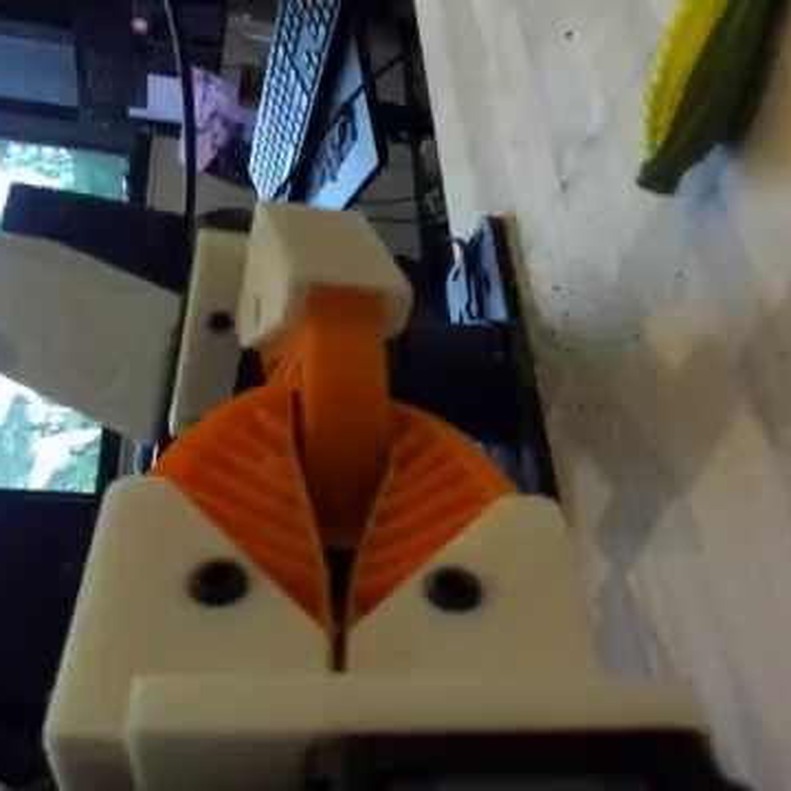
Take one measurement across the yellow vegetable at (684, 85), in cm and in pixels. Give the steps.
True size ≈ 3.2 cm
Edges: (653, 75), (740, 104)
Size in the image = √((740 − 653)² + (104 − 75)²) = 92 px
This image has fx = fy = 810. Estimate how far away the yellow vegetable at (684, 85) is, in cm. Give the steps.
Depth = focal length × true size / size in the image = 810 × 3.2 / 92 = 28.2 cm
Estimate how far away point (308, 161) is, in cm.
95.6
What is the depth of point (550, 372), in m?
0.415
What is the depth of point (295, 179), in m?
0.989
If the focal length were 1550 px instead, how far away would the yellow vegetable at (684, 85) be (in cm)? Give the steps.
Depth = focal length × true size / size in the image = 1550 × 3.2 / 92 = 53.9 cm
